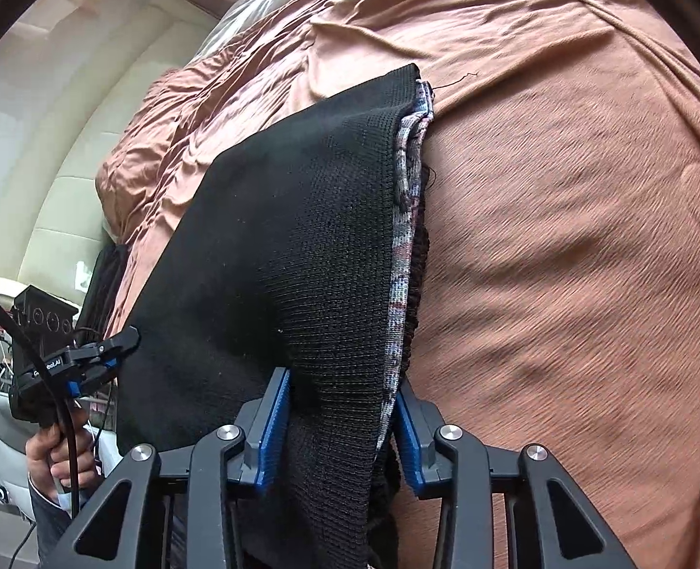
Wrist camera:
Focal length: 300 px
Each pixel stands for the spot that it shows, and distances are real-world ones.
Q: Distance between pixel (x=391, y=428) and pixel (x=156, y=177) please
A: 80.2 cm.
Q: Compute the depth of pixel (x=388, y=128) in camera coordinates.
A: 12.2 cm.
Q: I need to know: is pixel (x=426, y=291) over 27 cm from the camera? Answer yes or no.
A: No.
